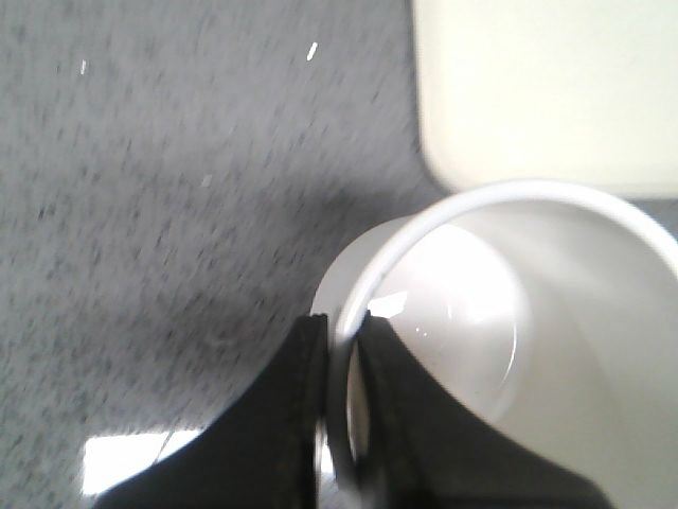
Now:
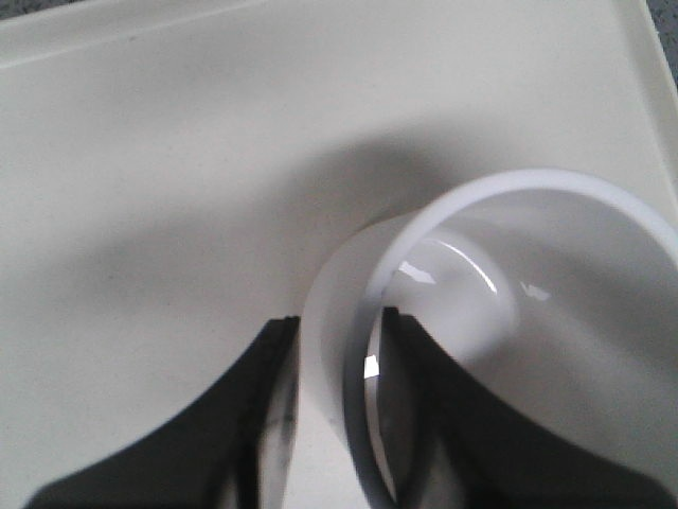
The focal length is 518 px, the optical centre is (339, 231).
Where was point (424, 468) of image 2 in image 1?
on the gripper
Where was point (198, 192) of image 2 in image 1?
out of view
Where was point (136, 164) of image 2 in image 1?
out of view
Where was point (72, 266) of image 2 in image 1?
out of view
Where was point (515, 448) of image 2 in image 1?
on the gripper
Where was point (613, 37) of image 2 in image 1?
out of view
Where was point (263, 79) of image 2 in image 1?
out of view
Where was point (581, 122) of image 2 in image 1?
out of view
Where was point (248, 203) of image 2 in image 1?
out of view
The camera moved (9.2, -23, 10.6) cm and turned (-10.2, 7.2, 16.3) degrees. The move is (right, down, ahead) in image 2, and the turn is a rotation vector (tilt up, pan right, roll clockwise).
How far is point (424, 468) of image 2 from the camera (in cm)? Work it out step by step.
Same point in image 1: it moves with the camera, so can't triangulate
Depth by eye ≈ 8.3 cm
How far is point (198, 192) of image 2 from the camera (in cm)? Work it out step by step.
Same point in image 1: out of view, so can't triangulate
Depth by eye ≈ 18.2 cm
